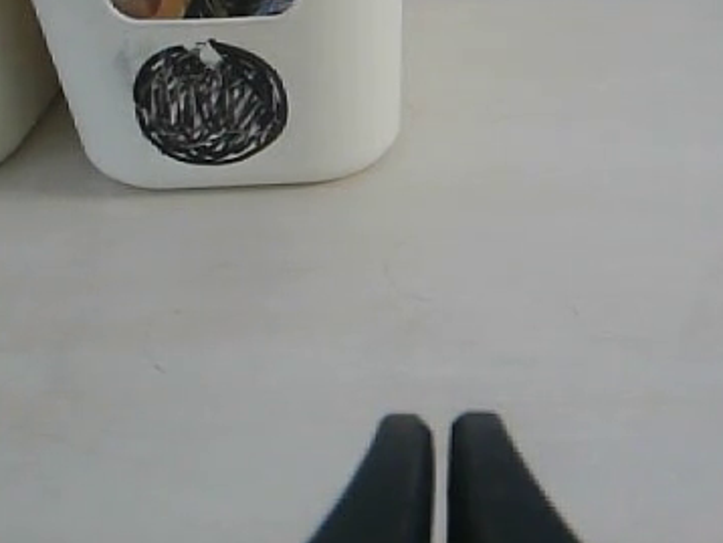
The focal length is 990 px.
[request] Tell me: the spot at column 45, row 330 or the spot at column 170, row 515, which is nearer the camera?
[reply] the spot at column 170, row 515
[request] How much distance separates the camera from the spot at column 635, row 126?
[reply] 517mm
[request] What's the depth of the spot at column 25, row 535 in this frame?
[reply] 341mm
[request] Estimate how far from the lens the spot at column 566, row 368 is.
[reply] 379mm
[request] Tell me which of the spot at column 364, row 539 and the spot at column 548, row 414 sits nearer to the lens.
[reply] the spot at column 364, row 539
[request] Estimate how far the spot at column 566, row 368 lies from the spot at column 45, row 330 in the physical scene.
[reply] 210mm
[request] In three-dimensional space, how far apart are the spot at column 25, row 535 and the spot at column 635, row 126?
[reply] 348mm
